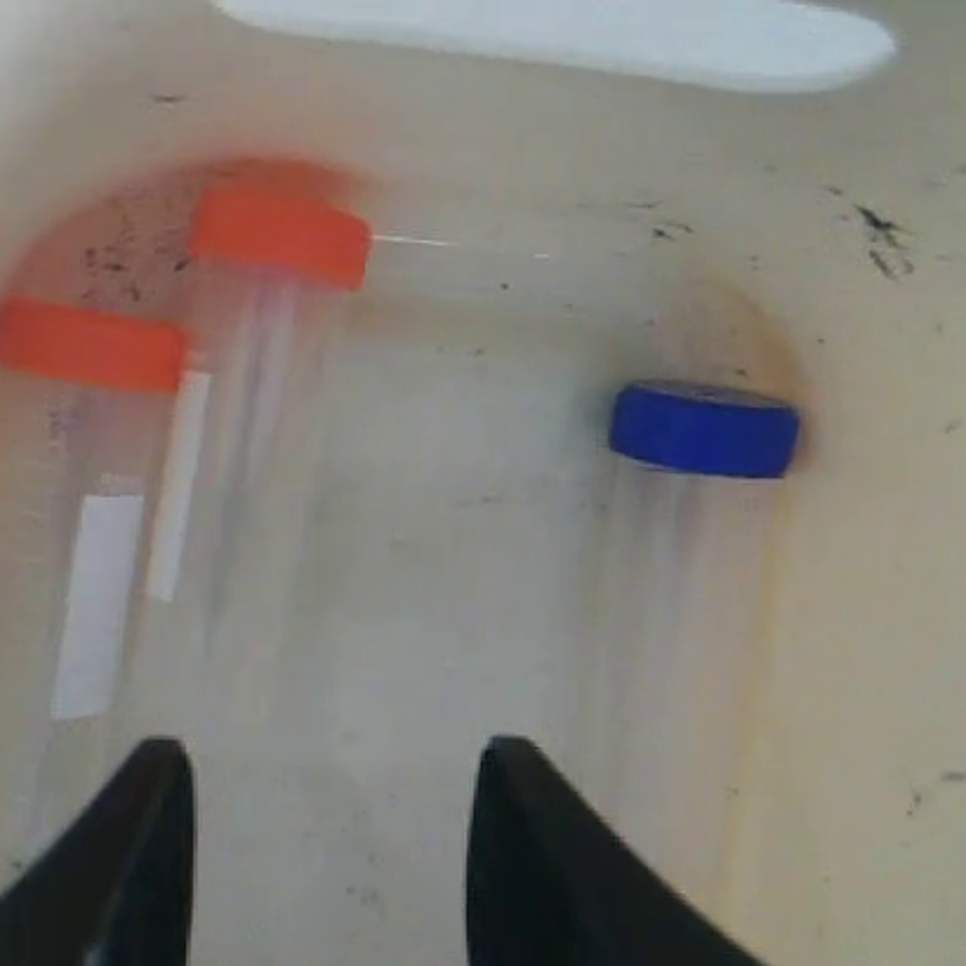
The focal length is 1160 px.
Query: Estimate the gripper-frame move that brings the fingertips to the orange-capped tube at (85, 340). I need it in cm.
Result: left: 4.5, up: 2.7, forward: 11.1
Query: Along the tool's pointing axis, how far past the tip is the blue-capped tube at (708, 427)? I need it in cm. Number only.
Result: 10.7
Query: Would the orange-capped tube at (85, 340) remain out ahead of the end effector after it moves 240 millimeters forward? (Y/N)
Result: N.
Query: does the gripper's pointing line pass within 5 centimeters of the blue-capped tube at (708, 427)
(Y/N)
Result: N.
